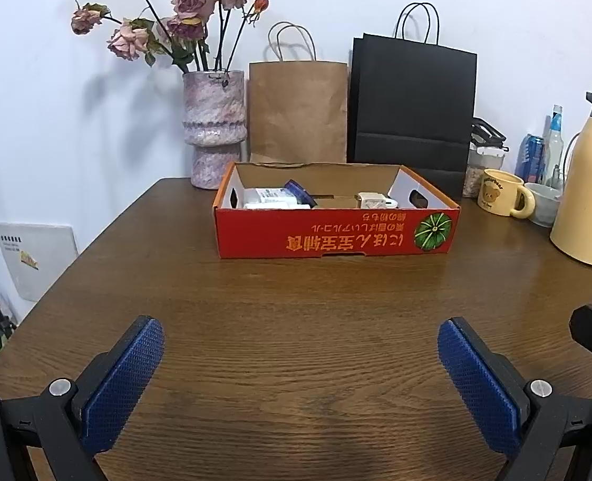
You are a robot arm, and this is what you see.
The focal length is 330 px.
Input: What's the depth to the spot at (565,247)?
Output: 42.8 centimeters
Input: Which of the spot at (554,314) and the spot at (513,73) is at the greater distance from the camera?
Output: The spot at (513,73)
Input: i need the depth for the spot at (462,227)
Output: 51.8 centimeters
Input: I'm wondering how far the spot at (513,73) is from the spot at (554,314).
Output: 64.8 centimeters
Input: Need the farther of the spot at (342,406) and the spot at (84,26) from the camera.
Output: The spot at (84,26)
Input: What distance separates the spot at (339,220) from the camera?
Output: 39.2 centimeters
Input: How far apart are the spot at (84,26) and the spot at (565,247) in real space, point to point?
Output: 98.2 centimeters
